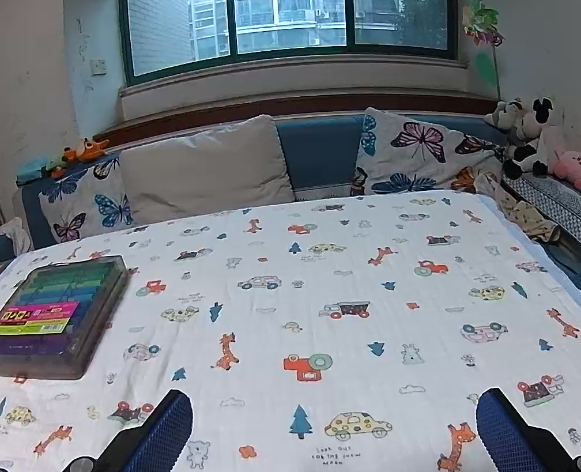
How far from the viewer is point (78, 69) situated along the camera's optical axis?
4.410 feet

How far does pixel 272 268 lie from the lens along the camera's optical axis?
1.534 ft

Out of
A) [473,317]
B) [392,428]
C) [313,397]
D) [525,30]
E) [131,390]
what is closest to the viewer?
[392,428]

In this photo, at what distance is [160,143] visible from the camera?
120.7 centimetres

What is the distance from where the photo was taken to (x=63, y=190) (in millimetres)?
1231

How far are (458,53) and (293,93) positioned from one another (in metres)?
1.137

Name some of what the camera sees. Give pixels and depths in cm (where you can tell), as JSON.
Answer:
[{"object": "cartoon-print cloth", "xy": [333, 339], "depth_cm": 33.7}, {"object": "table", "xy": [333, 305], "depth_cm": 38.6}, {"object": "clear marker case", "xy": [56, 316]}]

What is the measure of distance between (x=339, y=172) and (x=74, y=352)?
1.154 meters

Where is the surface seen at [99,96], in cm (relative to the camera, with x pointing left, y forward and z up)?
(100.7, 157.4, 76.3)

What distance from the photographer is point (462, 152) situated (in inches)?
48.02

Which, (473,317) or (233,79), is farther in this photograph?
(233,79)

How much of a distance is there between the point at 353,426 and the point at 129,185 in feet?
3.952

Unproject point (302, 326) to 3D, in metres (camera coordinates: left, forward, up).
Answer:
(-0.012, 0.360, -0.094)

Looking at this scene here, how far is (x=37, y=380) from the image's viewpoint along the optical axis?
0.323 metres

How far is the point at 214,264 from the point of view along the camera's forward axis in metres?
0.494

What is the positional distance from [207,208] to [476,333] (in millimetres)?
1023

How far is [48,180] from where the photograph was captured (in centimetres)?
127.8

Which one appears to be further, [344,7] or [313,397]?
[344,7]
